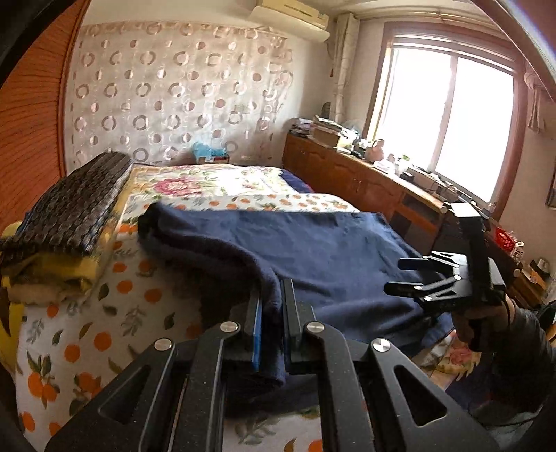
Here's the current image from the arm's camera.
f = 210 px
- In terms of depth, which comes first from the camera: the point at (271, 198) or the point at (133, 89)?
= point at (271, 198)
- Compute the norm of the vector from the point at (133, 89) to the point at (271, 198). Use inches. Just the number.
= 72.4
- What is the depth value of the point at (375, 221)? Use inches. Just the number.
= 17.9
- Compare the depth of the point at (242, 230) and the point at (417, 217); which is closer to the camera?
= point at (242, 230)
- Find the distance between the point at (192, 75) and the camera. Use inches. Just the number.
= 56.7
